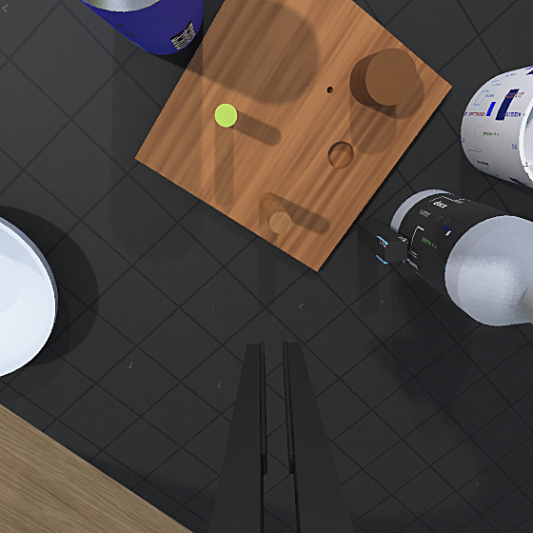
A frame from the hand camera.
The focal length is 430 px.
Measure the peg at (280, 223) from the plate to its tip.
~0.063m
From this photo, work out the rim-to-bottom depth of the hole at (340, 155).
~0.007m
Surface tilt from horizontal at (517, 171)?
~89 degrees
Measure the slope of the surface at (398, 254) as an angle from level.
~0 degrees
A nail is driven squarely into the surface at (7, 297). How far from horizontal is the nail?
~90 degrees
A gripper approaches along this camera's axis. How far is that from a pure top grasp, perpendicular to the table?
~21 degrees
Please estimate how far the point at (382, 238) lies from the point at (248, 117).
~0.116m
